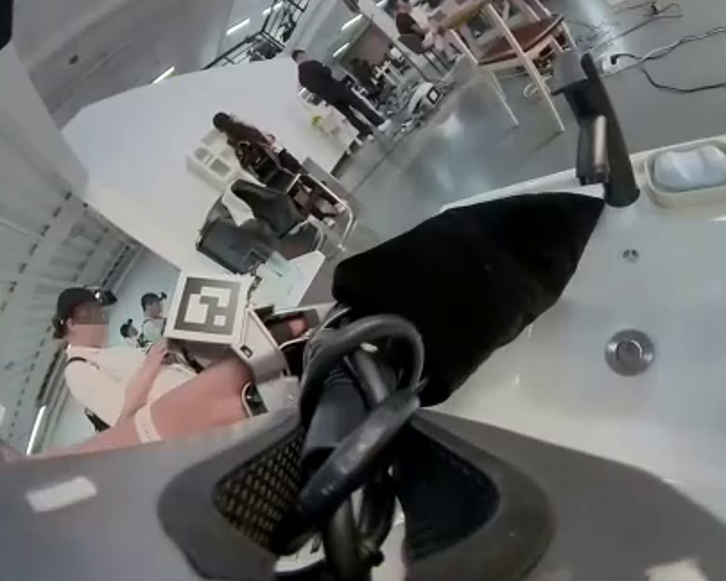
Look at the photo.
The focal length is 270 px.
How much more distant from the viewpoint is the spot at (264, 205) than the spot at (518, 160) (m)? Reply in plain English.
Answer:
I'd say 0.84 metres.
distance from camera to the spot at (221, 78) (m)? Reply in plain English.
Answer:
The camera is 3.11 metres from the spot at (221, 78).
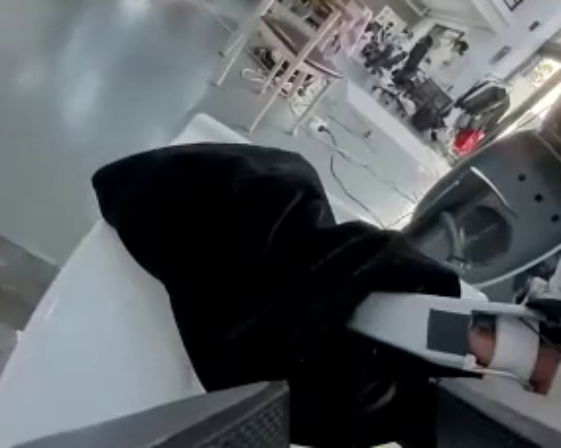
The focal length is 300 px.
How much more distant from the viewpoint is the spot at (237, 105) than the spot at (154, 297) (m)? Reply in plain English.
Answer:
I'd say 1.27 metres.
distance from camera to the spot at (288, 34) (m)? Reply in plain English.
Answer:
The camera is 1.21 metres from the spot at (288, 34).
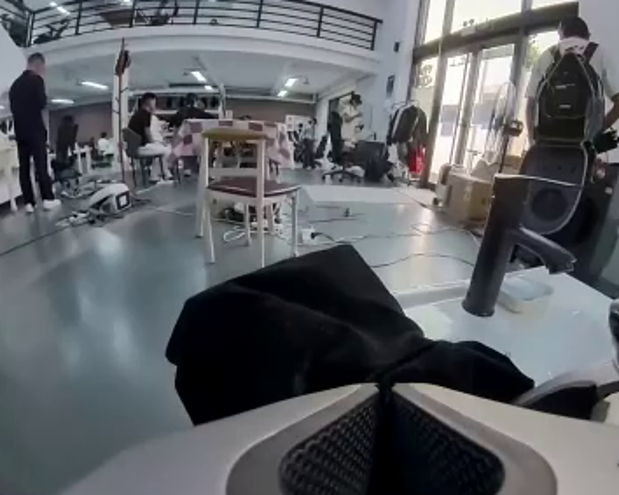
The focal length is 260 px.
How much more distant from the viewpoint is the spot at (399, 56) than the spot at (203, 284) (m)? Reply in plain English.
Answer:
I'd say 2.85 metres.
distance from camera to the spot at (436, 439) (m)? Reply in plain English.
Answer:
The camera is 0.07 metres from the spot at (436, 439).
